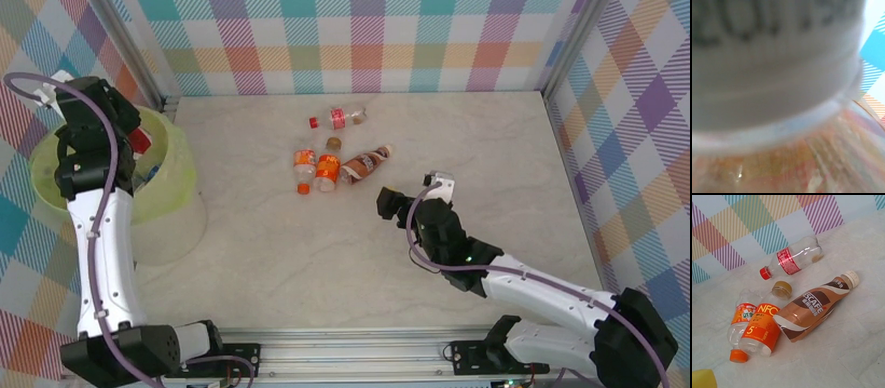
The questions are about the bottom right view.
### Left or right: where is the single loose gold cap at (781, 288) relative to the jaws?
It's left for the single loose gold cap at (781, 288).

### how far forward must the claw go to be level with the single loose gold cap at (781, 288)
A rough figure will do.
Roughly 31 cm.

